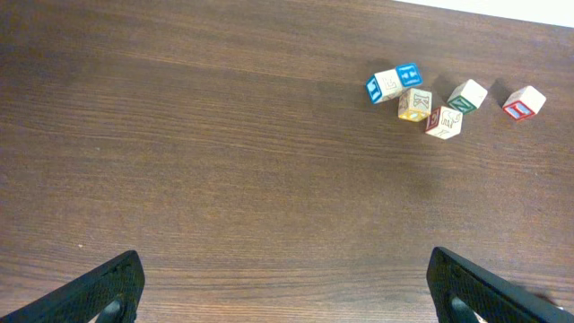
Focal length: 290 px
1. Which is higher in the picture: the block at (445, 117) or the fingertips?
the block at (445, 117)
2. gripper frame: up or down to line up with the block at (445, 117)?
down
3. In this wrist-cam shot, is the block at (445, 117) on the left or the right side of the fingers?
right
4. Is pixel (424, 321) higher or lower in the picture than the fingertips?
lower
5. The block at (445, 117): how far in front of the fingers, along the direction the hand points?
11.3 inches
